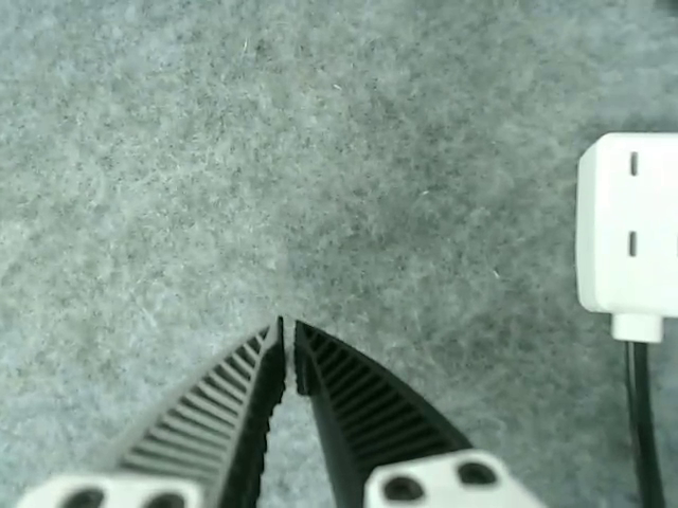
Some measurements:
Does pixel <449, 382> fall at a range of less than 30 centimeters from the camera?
Yes
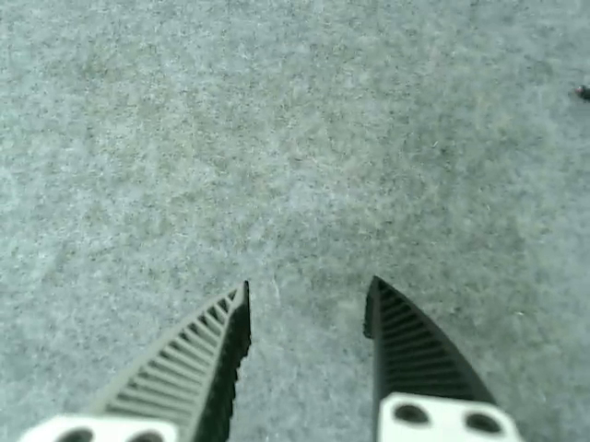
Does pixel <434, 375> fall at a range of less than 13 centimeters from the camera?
Yes
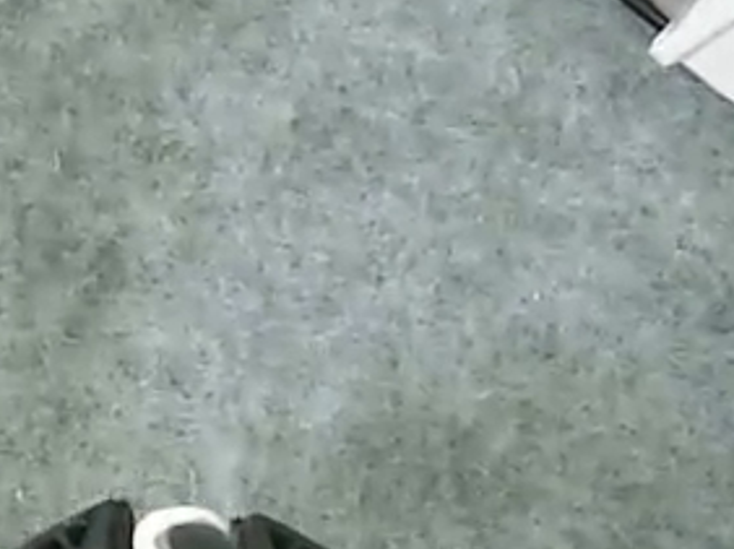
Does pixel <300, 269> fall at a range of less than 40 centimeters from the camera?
Yes
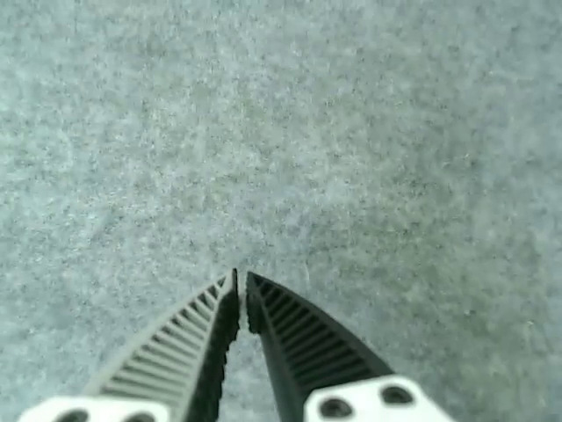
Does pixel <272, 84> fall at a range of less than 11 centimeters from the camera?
No
